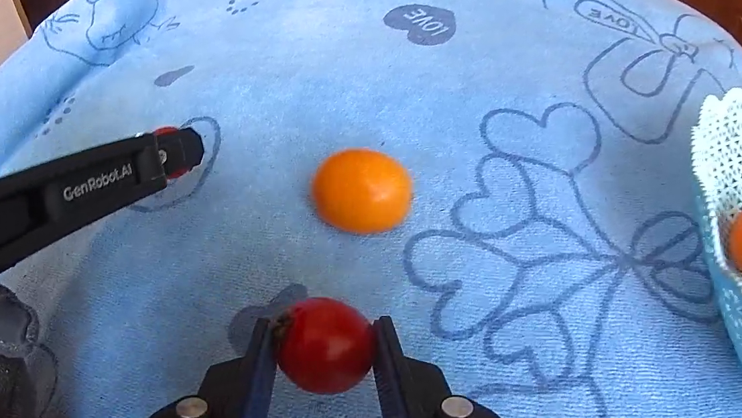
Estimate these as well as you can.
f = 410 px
Is the measured width of the orange near <362, 191> above 2.7in? (Y/N)
N

To get to the tomato near <322, 339>, what vertical direction in the photo does the orange near <362, 191> need to move in?
down

To reach where the orange near <362, 191> sits, must the tomato near <322, 339> move closer to the camera or farther from the camera?
farther

Someone wants to drag the light blue towel near <537, 103> to the tomato near <322, 339>. Do they drag it right or left in the picture?
left

